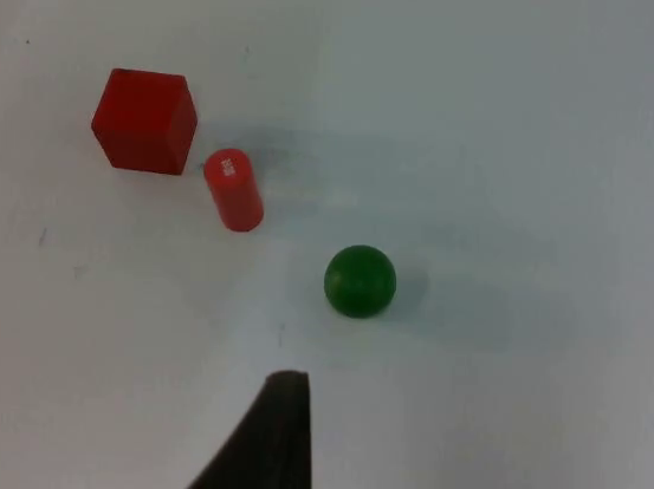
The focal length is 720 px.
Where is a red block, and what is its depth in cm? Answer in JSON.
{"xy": [146, 117], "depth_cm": 45.2}
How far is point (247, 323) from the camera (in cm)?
43.5
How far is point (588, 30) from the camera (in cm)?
53.0
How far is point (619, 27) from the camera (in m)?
0.530
